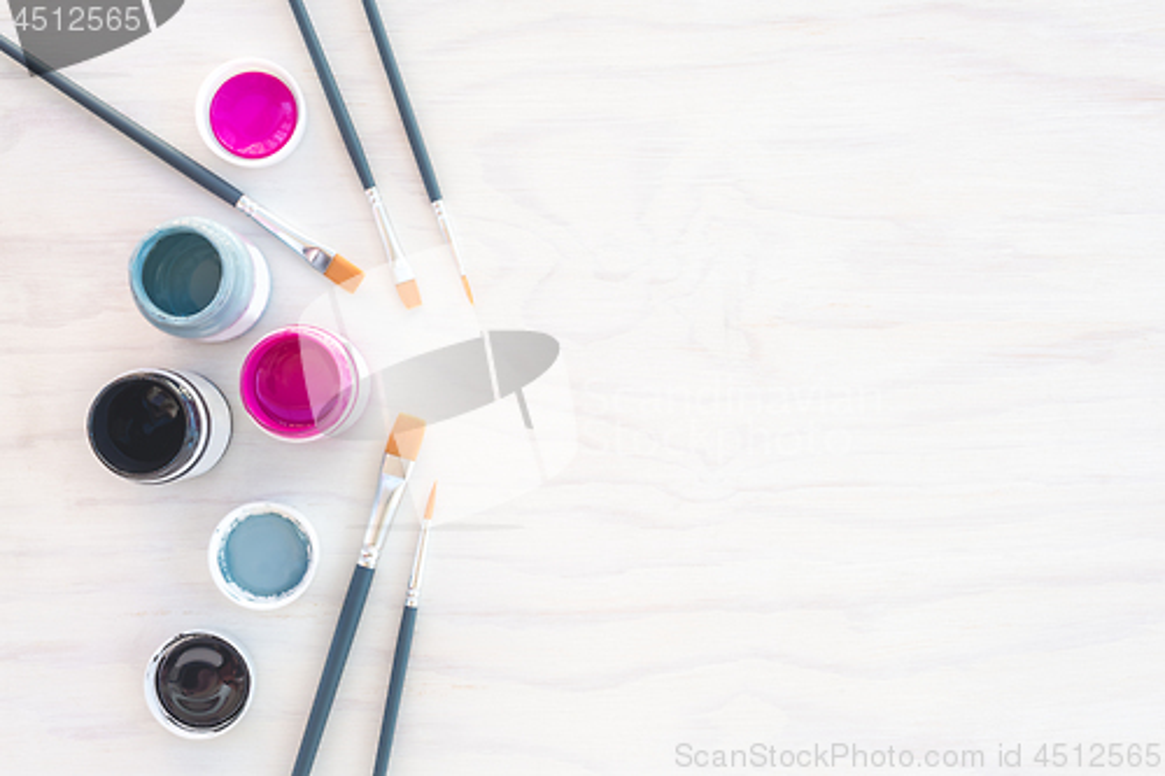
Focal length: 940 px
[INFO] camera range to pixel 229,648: 28.9cm
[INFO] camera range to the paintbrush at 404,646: 29.1cm
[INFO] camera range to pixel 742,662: 30.0cm
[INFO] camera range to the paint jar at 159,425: 27.8cm
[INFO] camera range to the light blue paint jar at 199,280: 27.8cm
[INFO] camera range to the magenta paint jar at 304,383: 28.1cm
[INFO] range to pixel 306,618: 29.7cm
